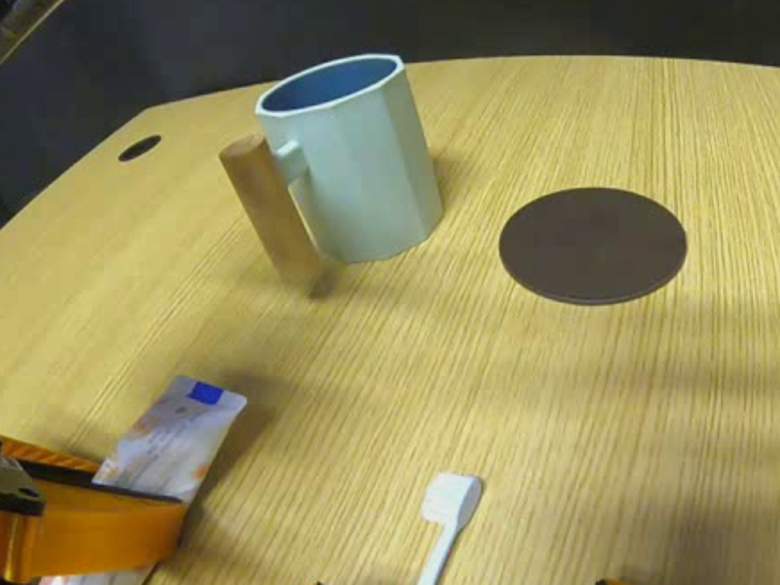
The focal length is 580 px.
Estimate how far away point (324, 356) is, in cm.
25.4
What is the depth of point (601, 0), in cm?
39.0
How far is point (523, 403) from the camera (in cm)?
21.6
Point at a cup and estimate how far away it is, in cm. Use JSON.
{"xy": [340, 124], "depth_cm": 23.2}
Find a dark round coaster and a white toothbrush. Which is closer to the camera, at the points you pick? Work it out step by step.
Dark round coaster: at (594, 240), depth ≈ 27.1 cm
White toothbrush: at (451, 496), depth ≈ 18.6 cm
Depths: 18.6 < 27.1
Closer to the camera: white toothbrush
